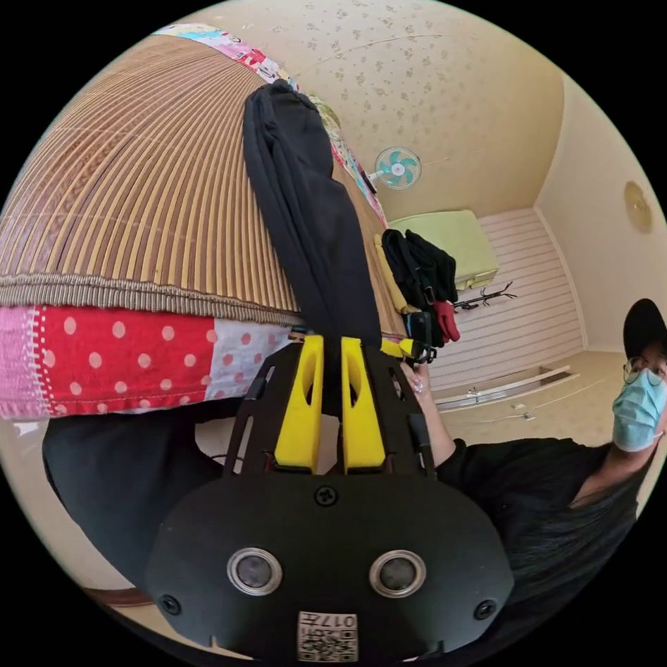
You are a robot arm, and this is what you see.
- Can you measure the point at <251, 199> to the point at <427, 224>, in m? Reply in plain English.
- As the crow flies, the point at <251, 199> to the point at <427, 224> is 2.642 meters.
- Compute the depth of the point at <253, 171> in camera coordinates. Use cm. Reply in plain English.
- The camera sees the point at <253, 171> at a depth of 20.1 centimeters.
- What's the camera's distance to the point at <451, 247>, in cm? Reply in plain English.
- From the viewpoint of this photo, the point at <451, 247> is 208.0 centimeters away.
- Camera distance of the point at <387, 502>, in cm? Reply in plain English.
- Seen from the camera, the point at <387, 502> lies at a depth of 4.2 centimeters.
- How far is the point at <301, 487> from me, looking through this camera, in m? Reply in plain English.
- The distance between the lens and the point at <301, 487> is 0.046 meters.
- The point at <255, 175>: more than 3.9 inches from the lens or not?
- Yes.
